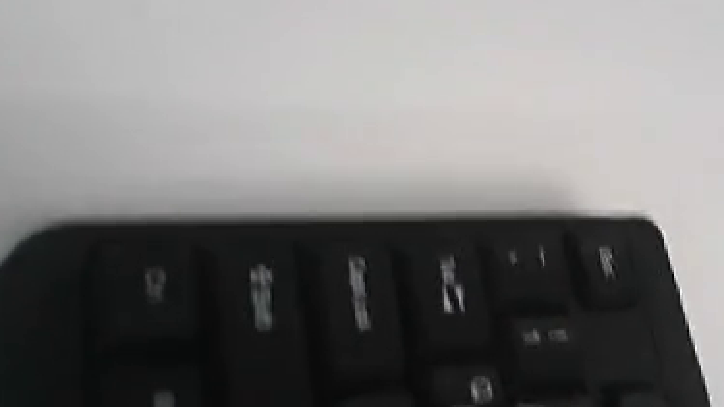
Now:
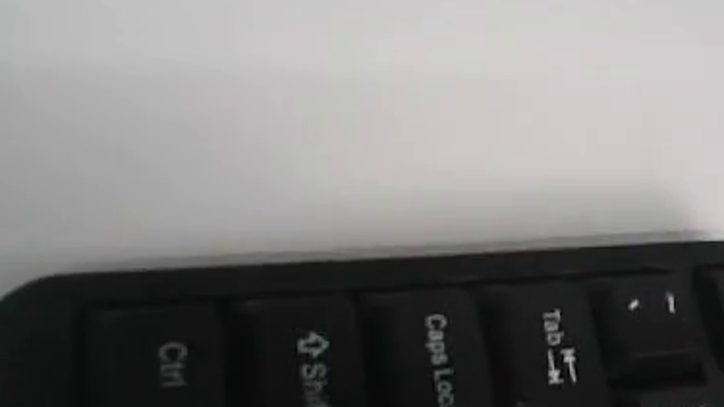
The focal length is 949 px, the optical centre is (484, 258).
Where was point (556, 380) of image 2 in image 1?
[450, 311]
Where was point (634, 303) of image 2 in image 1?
[513, 257]
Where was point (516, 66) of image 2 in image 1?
[430, 76]
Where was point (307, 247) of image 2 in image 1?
[260, 213]
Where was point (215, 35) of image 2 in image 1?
[187, 49]
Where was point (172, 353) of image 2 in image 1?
[155, 278]
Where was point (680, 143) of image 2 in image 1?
[564, 139]
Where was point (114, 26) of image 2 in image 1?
[108, 40]
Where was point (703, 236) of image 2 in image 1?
[581, 212]
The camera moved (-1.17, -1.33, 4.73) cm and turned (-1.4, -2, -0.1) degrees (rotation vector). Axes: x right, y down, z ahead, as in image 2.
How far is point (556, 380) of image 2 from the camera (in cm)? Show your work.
Match in image 1: (450, 311)
Lens distortion: small
Corrected for the turn = (450, 311) rotated by (1.4, 2, 0.1) degrees = (483, 288)
Parallax in y = 288 - 380 = -92 px
Pixels from centre = 288 - 258 = 30 px
Depth = (focal length * move down - pixels from centre * move ahead) / parallax = (949 * (-1.33) - 30 * 4.73) / (-92) = (-1262.17 - 141.9) / (-92) = -1404.07 / (-92) = 15.3 cm
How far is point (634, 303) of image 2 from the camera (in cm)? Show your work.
Match in image 1: (513, 257)
Lens distortion: small
Corrected for the turn = (513, 257) rotated by (1.4, 2, 0.1) degrees = (546, 234)
Parallax in x = 546 - 634 = -88 px
Pixels from centre = 546 - 484 = 62 px
Depth = (focal length * move right - pixels from centre * move ahead) / parallax = (949 * (-1.17) - 62 * 4.73) / (-88) = (-1110.33 - 293.26) / (-88) = -1403.59 / (-88) = 15.9 cm
